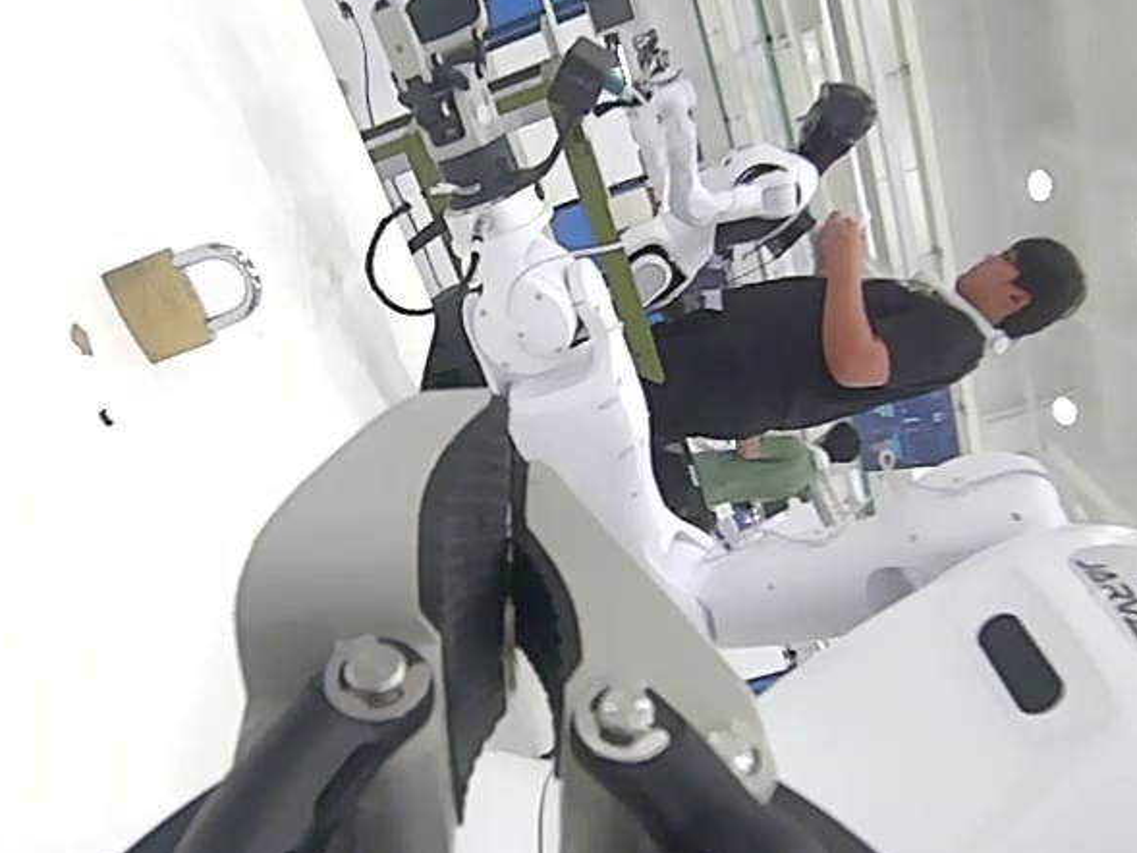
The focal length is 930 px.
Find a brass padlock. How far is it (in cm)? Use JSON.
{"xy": [157, 296], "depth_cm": 40.2}
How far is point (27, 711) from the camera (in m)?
0.288
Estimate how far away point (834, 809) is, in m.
0.452
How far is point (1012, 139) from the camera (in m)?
5.206
